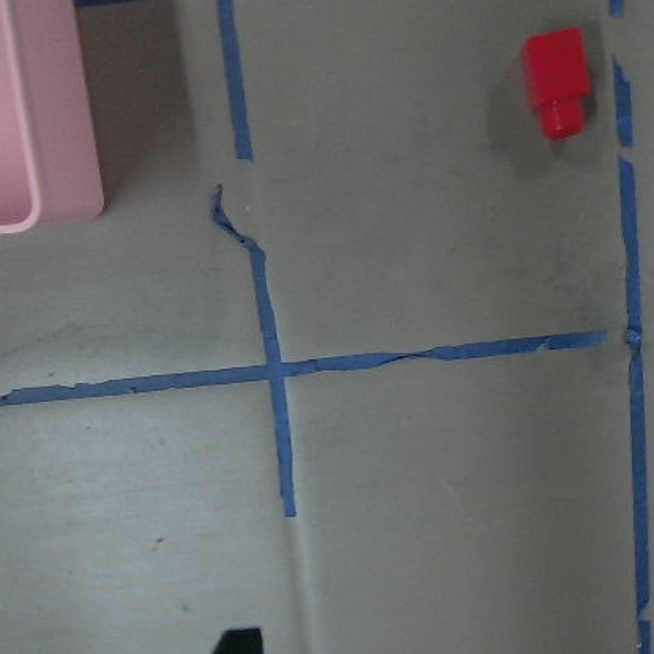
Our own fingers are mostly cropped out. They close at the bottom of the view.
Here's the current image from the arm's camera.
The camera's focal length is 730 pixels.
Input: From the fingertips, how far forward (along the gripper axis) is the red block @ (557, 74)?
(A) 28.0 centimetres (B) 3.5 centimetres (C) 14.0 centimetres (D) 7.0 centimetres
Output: A
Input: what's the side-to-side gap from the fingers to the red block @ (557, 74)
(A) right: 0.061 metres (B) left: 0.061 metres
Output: A
